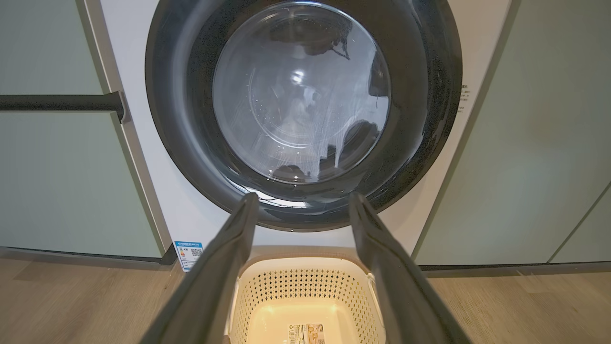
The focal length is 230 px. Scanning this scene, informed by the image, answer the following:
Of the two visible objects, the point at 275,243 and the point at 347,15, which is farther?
the point at 275,243

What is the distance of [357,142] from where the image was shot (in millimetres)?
439

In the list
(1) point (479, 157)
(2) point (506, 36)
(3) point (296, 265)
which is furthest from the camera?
(3) point (296, 265)

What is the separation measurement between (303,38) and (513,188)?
1.743ft

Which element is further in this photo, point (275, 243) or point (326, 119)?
point (275, 243)

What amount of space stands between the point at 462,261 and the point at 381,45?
1.980ft

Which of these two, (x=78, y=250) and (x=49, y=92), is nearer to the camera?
(x=49, y=92)

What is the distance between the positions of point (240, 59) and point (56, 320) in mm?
806

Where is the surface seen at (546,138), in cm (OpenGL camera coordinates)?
(46.9, 5.8, -42.8)

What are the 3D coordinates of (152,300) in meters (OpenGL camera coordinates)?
(-0.410, -0.358, -0.613)

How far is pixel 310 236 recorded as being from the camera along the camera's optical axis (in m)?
0.563

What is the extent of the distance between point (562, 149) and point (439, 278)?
1.491ft

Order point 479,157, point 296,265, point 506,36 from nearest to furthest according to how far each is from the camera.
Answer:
point 506,36
point 479,157
point 296,265

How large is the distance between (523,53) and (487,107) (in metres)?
0.094

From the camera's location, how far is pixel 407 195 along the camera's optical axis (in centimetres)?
49.3

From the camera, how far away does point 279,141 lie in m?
0.453

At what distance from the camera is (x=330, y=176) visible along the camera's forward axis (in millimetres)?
469

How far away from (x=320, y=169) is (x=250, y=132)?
154 mm

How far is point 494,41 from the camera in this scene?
13.39 inches

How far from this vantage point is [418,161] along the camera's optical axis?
40.8 cm

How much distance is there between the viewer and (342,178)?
1.517 ft

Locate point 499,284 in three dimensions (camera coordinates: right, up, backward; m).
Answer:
(0.583, -0.349, -0.671)

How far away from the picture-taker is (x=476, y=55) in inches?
13.80
